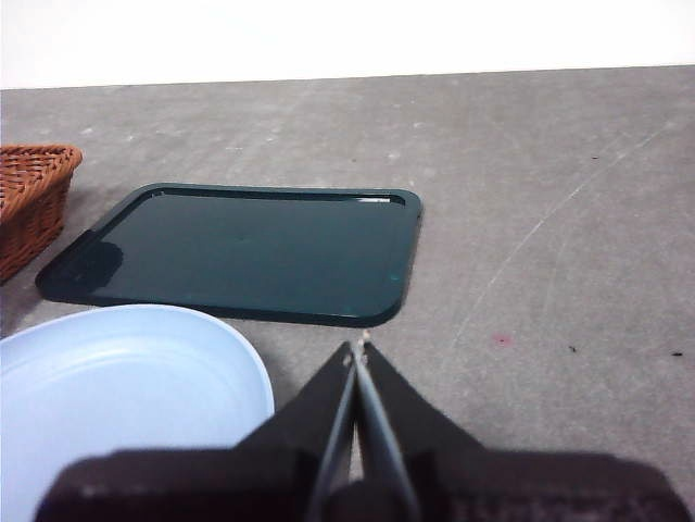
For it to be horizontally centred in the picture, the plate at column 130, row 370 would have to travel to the right.
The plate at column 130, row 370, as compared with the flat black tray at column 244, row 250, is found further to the left in the image.
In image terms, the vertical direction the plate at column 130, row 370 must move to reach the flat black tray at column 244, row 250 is up.
